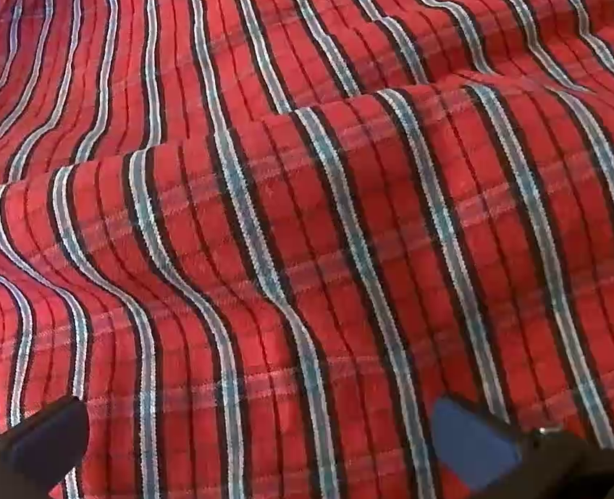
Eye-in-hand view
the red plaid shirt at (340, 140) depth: 13.5 cm
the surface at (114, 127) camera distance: 20.4 cm
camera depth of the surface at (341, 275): 13.9 cm
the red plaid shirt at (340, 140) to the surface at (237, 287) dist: 4.7 cm
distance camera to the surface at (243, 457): 13.3 cm
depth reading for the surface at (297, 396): 13.7 cm
